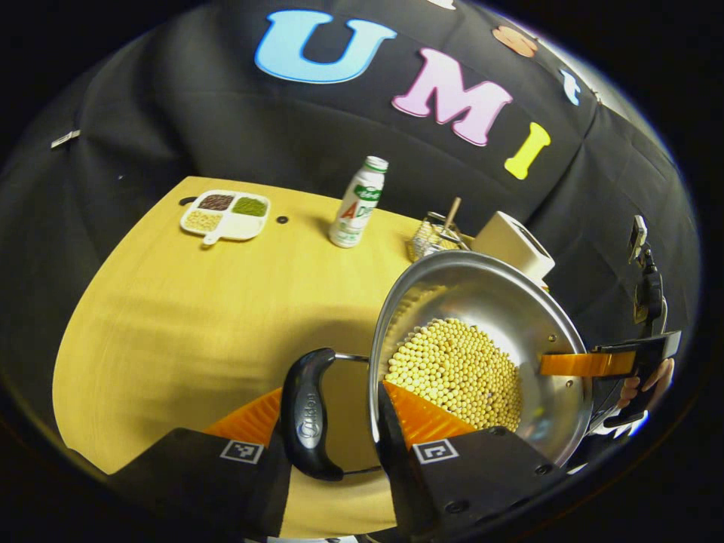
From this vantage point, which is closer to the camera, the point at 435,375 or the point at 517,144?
the point at 435,375

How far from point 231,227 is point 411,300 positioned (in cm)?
34.5

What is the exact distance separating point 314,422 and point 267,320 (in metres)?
0.238

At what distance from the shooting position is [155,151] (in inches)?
15.68

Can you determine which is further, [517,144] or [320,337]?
[517,144]

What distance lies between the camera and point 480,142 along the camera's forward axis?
636mm

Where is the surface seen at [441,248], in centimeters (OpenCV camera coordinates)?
(18.2, -5.9, 52.6)

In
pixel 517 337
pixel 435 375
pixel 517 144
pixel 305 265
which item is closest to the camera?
pixel 435 375

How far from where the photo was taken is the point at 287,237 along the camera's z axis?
44.0 cm

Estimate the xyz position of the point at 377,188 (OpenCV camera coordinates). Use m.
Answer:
(0.029, -0.164, 0.396)

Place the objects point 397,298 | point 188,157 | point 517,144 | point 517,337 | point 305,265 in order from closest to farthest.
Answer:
1. point 397,298
2. point 517,337
3. point 305,265
4. point 188,157
5. point 517,144

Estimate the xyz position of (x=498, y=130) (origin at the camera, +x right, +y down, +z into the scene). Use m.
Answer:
(0.487, -0.547, 0.594)

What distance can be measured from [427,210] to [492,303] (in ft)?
2.095

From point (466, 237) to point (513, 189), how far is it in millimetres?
386

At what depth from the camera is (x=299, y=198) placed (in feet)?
1.859

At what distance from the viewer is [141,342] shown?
191 mm

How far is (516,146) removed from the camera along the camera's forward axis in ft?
2.126

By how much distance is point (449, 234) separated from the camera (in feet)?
1.703

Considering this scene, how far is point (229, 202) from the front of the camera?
42.9 cm

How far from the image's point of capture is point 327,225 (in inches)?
20.47

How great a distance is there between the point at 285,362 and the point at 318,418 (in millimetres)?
197

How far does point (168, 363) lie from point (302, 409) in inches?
8.99

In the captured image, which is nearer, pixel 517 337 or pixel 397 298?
pixel 397 298
